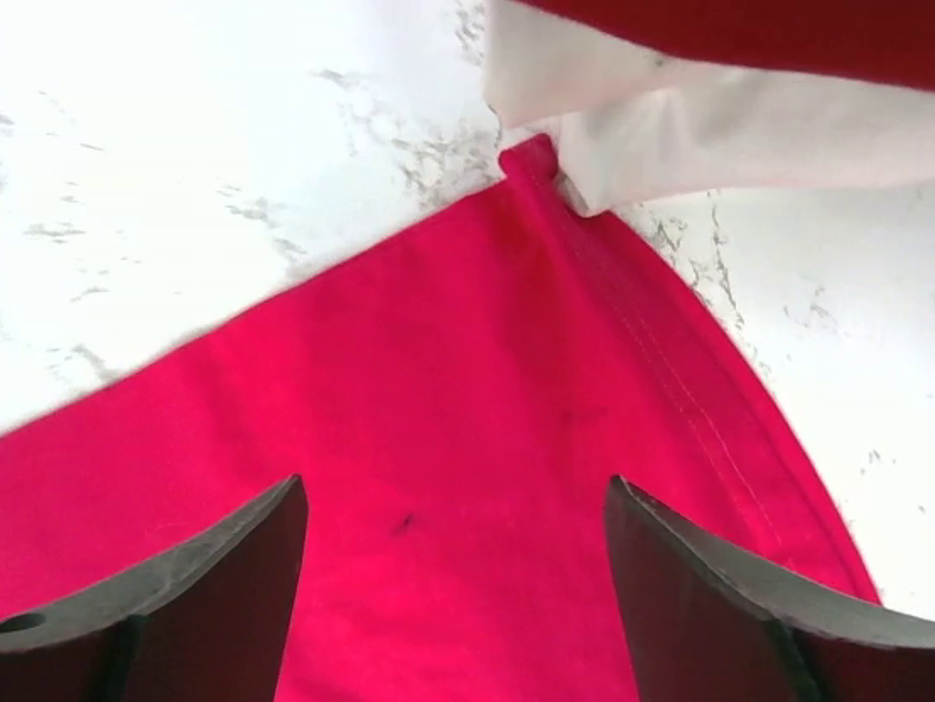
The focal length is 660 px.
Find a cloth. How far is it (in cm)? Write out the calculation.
Position in the image: (653, 125)
Endpoints: (485, 94), (917, 181)
Size in the image = sqrt((917 - 485)^2 + (181 - 94)^2) = 441 px
Actual size: about 11.4 cm
Depth = focal length * actual size / size in the image = 660 * 11.4 / 441 = 17.1 cm
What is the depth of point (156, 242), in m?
0.256
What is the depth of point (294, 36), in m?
0.228
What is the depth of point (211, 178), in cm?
24.6
